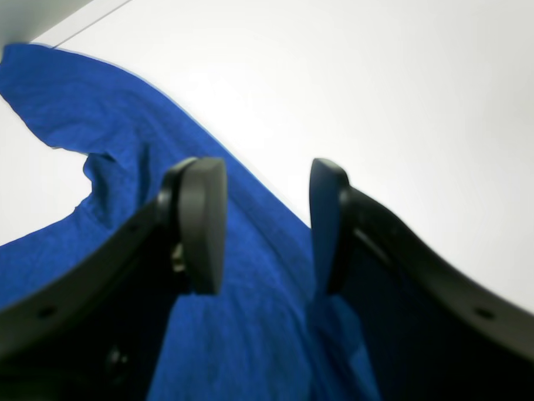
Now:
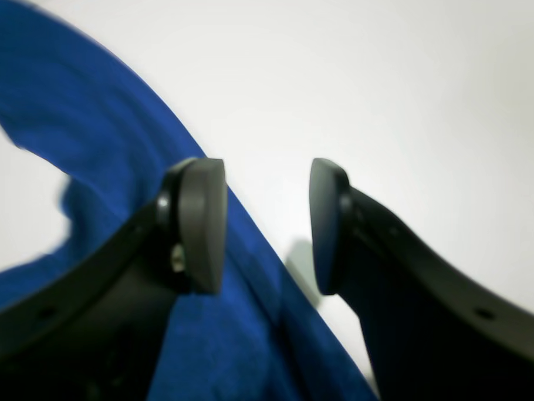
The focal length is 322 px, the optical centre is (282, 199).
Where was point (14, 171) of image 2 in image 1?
[42, 160]
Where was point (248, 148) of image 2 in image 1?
[221, 104]
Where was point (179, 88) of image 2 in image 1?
[168, 77]
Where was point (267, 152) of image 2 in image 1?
[235, 103]
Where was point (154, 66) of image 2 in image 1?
[148, 67]
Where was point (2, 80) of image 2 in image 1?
[32, 100]
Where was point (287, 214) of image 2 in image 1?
[252, 141]
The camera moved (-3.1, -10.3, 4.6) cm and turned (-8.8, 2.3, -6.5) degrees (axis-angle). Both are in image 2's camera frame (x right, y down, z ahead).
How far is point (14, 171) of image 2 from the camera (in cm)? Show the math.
Same point in image 1: (42, 160)
Lens distortion: small
Without the rotation = (42, 160) rotated by (8.8, -2.3, 6.5) degrees = (21, 76)
Parallax in y = 76 - 171 = -95 px
Pixels from centre = 76 - 199 = -123 px
Depth = (focal length * move down - pixels from centre * move ahead) / parallax = (322 * (-10.3) - (-123) * 4.6) / (-95) = (-3316.6 - (-565.8)) / (-95) = -2750.8 / (-95) = 29.0 cm
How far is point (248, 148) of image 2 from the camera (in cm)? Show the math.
Same point in image 1: (221, 104)
Lens distortion: small
Without the rotation = (221, 104) rotated by (8.8, -2.3, 6.5) degrees = (218, 39)
Parallax in y = 39 - 148 = -109 px
Pixels from centre = 39 - 199 = -160 px
Depth = (focal length * move down - pixels from centre * move ahead) / parallax = (322 * (-10.3) - (-160) * 4.6) / (-109) = (-3316.6 - (-736)) / (-109) = -2580.6 / (-109) = 23.7 cm
